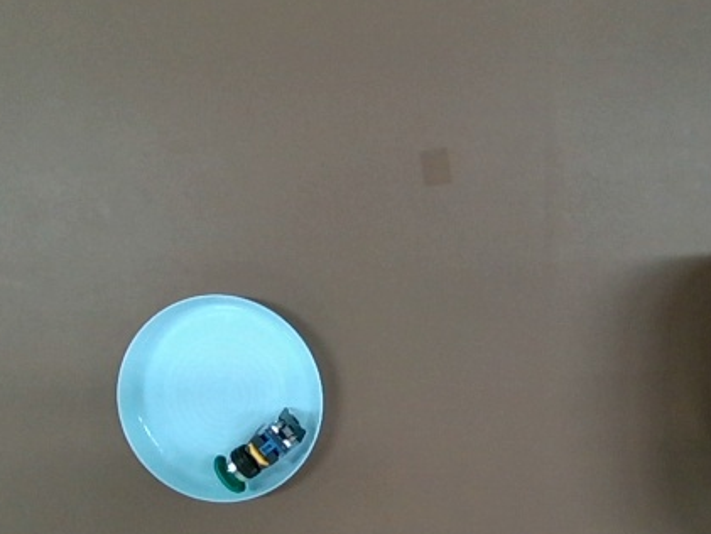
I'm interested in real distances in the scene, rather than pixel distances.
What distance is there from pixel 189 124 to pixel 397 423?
0.320 m

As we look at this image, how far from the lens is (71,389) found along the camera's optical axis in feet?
1.975

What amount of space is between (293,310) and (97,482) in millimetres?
248

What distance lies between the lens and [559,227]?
556 mm

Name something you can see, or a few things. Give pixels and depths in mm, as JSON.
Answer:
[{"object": "blue plate", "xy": [181, 401], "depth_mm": 588}]

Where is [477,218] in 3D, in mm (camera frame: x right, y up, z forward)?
(104, 40, 563)

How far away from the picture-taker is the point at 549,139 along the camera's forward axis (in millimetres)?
557

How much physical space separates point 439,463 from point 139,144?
15.31 inches

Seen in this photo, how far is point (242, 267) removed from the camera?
1.920ft

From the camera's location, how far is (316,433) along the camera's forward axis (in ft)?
1.825

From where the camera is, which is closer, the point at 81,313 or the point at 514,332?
the point at 514,332

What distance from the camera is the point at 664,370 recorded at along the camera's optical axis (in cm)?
54.6

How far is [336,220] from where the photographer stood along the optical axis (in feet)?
1.890

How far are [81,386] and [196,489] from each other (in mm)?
144

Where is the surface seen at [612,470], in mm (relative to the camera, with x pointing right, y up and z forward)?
(224, -177, 550)

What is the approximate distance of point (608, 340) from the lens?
55.1cm

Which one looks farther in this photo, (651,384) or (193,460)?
(193,460)
